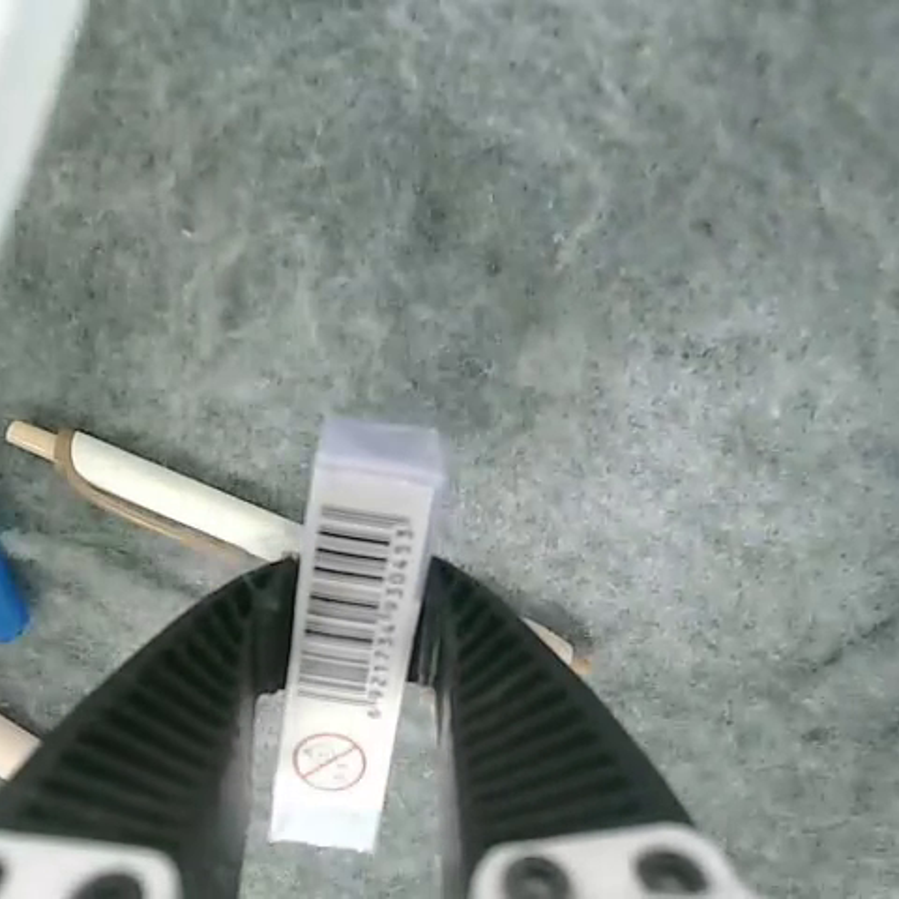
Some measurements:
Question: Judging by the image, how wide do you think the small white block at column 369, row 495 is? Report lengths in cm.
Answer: 1.7 cm

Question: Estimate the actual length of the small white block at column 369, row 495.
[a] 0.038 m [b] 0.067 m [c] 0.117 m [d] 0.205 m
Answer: [b]

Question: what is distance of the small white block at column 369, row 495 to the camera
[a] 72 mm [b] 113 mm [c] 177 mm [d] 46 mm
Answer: [b]

